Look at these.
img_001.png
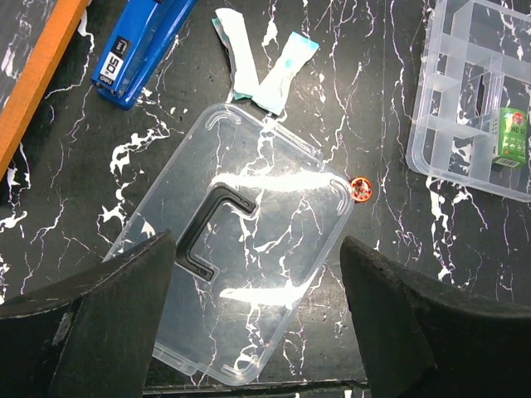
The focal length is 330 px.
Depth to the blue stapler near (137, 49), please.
approximately 27.0cm
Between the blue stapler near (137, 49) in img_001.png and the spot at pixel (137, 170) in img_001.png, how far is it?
approximately 10.3cm
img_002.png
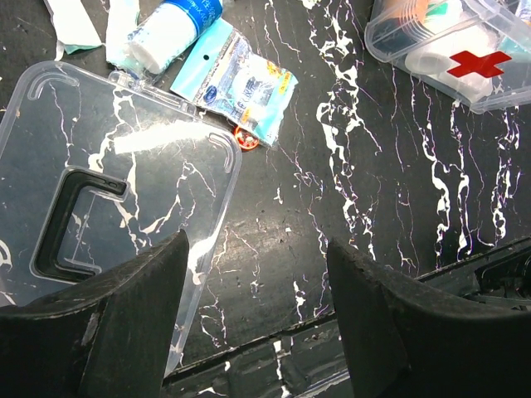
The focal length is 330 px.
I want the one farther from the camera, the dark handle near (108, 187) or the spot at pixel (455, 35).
the spot at pixel (455, 35)
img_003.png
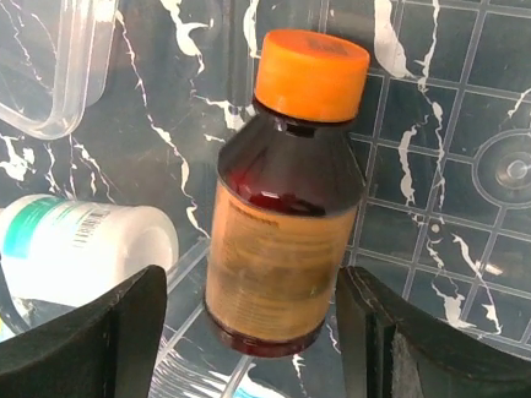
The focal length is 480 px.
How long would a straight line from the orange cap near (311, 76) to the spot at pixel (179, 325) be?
approximately 15.8cm
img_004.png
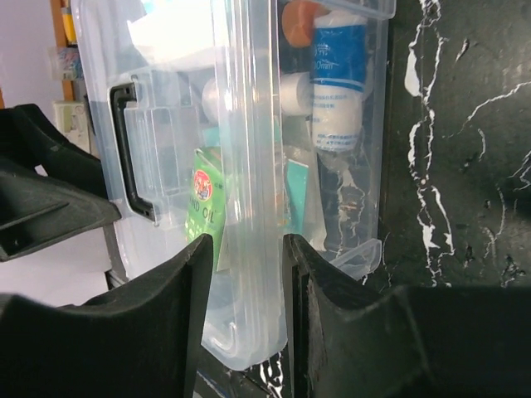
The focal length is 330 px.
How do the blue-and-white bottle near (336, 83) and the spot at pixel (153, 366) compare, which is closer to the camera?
the spot at pixel (153, 366)
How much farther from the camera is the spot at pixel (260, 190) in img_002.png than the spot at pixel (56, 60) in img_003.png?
11.2cm
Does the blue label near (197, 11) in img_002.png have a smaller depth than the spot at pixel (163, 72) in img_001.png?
yes
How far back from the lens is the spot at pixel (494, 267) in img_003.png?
approximately 16.1cm
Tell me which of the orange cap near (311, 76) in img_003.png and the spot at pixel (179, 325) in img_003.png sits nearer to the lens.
the orange cap near (311, 76) in img_003.png
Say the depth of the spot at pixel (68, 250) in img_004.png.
approximately 78.1cm
